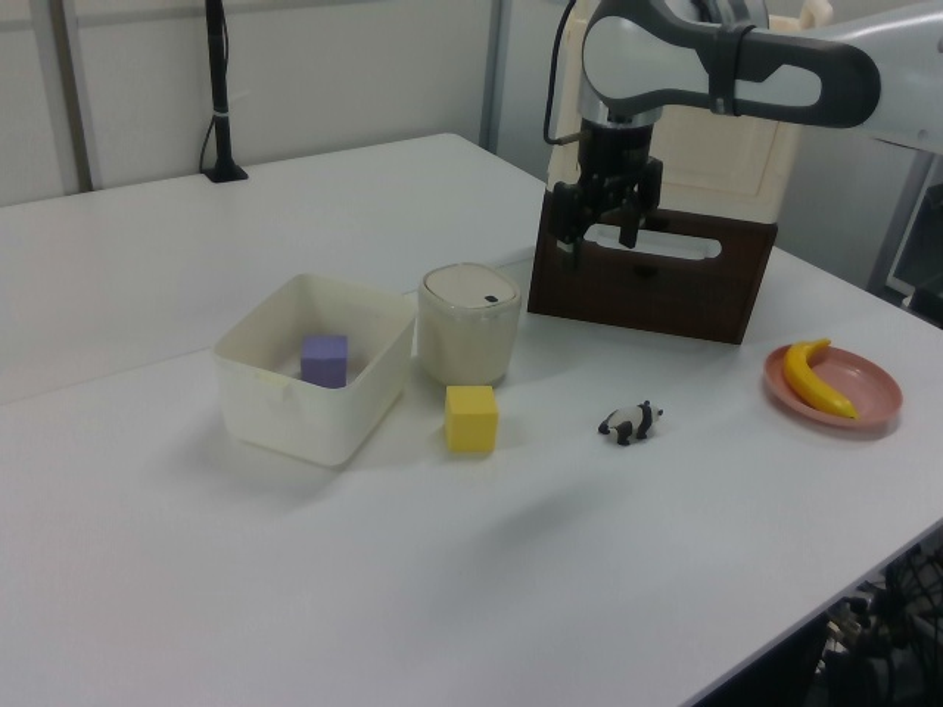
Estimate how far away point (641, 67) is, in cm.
72.3
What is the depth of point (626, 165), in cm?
91.9
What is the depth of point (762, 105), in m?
0.674
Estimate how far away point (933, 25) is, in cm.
61.3
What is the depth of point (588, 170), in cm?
93.4
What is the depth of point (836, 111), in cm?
64.2
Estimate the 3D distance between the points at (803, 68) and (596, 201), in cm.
33.2
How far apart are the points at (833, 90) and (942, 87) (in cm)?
6.9
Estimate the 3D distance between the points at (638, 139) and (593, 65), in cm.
16.8
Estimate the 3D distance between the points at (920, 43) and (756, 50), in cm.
10.8
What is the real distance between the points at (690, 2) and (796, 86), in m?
0.142
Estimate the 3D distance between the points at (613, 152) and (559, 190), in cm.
6.8
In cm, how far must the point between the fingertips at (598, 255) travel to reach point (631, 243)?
4.4
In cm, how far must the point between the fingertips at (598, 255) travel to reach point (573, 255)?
5.4
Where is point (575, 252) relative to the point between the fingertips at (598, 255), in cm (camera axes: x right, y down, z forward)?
-3.2, 0.2, -4.5
